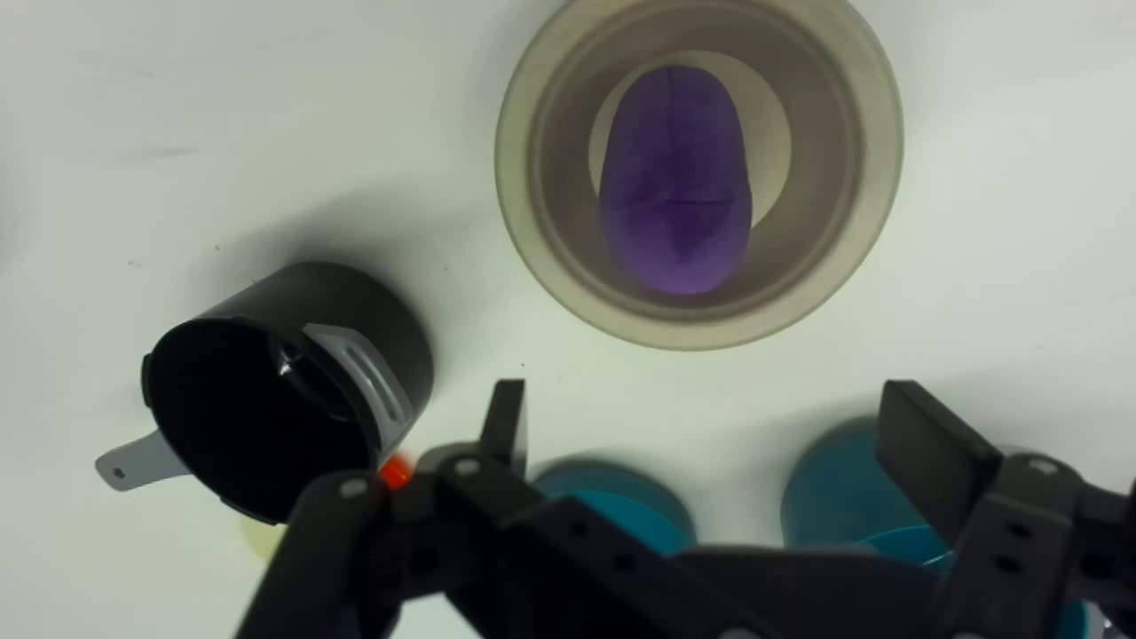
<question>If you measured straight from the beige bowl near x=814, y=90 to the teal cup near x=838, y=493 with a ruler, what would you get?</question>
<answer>180 millimetres.</answer>
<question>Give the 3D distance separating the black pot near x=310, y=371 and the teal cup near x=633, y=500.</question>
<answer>185 millimetres.</answer>
